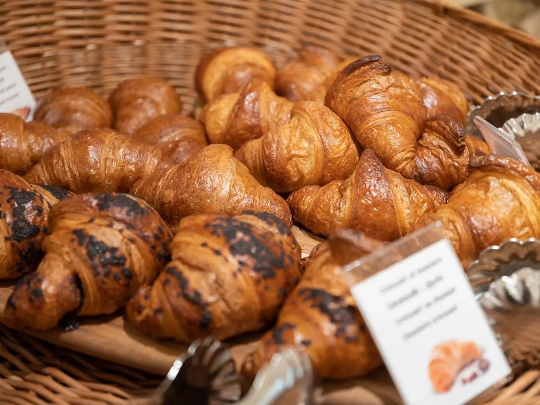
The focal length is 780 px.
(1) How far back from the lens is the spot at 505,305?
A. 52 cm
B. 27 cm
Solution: A.
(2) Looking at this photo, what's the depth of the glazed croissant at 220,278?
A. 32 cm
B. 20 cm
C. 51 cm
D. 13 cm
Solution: C.
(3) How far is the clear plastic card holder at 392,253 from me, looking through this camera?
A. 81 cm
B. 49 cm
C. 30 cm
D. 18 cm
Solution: B.
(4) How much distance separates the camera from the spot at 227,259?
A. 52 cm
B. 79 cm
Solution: A.
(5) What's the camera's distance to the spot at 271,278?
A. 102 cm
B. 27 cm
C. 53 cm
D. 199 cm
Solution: C.
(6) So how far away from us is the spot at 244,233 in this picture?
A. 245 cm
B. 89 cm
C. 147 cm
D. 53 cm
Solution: D.
